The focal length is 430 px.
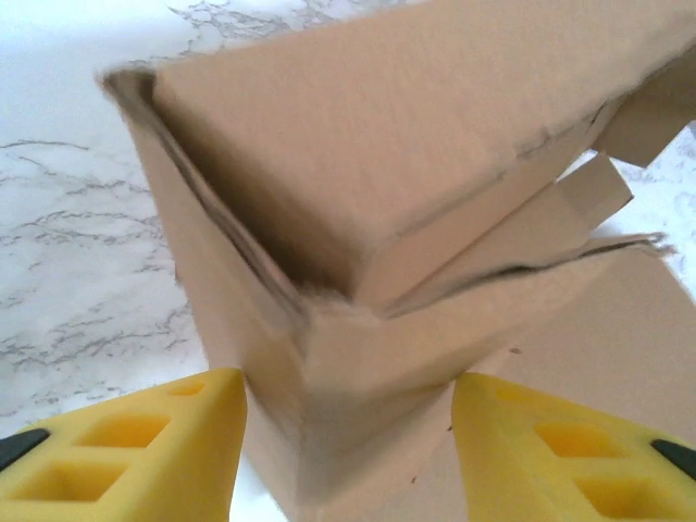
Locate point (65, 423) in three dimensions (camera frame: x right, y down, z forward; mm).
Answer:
(-45, 26, 67)

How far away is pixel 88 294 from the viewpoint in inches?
7.01

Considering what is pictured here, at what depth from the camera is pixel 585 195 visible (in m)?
0.212

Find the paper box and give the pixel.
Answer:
(381, 163)

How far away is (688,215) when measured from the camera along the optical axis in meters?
0.415

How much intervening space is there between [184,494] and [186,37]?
0.823ft

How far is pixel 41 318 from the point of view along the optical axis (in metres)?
0.168

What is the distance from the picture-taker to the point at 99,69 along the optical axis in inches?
8.42

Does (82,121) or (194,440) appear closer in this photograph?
(194,440)

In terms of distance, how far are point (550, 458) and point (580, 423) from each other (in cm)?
1.4

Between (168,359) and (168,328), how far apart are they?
0.043 feet

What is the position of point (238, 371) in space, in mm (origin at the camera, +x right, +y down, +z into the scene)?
(-23, 24, 90)

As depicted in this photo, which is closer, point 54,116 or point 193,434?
point 193,434

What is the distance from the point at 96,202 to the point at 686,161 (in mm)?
553

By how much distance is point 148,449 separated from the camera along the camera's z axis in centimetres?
6.1

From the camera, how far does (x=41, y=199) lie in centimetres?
18.3

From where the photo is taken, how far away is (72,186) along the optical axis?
0.190 metres

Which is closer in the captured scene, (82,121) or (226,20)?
(82,121)
